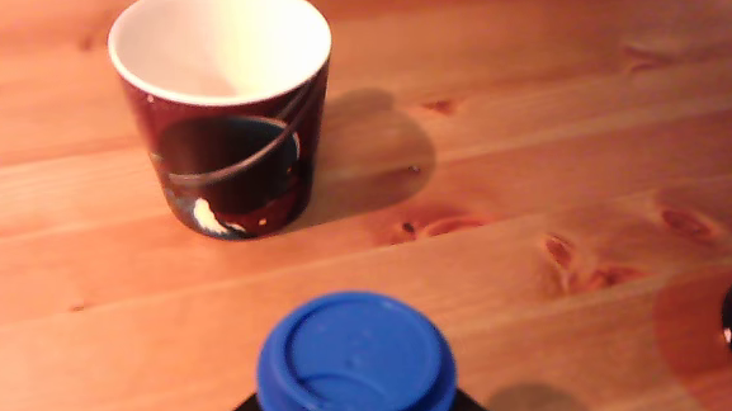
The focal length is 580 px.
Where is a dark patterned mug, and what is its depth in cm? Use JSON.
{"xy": [221, 61], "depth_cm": 26.2}
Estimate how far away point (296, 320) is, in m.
0.105
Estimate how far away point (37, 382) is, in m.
0.211
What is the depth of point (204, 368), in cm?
21.7
